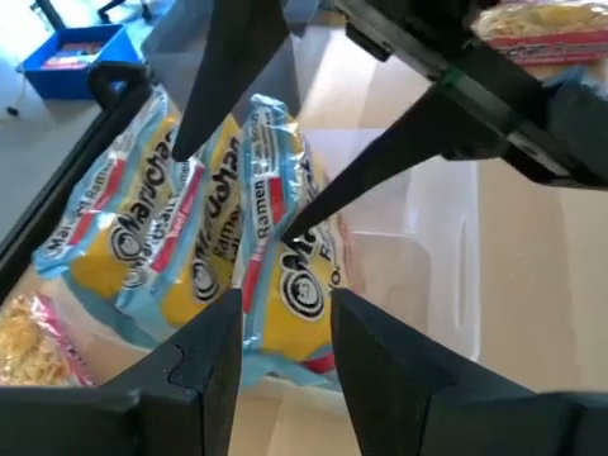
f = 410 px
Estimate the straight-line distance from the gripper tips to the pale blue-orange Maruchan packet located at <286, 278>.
51 mm.
